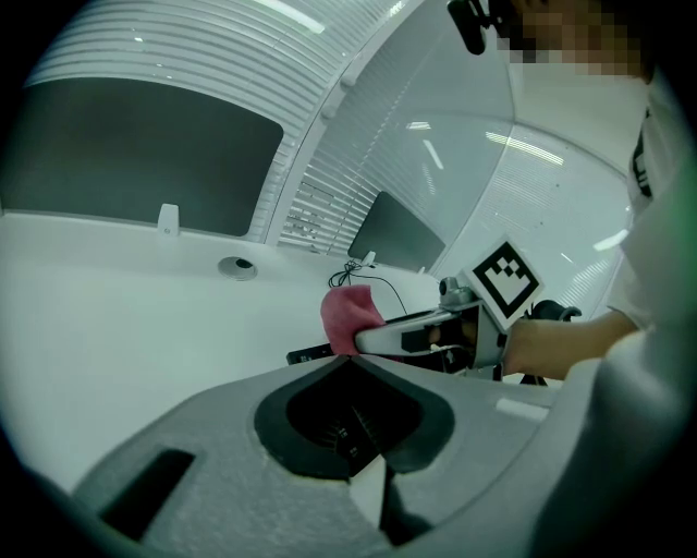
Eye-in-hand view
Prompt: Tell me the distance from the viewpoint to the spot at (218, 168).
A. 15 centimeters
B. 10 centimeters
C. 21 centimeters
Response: C

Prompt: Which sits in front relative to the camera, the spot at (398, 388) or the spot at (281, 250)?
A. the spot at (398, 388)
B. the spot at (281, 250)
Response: A

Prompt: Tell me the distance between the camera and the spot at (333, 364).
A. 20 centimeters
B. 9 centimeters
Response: B

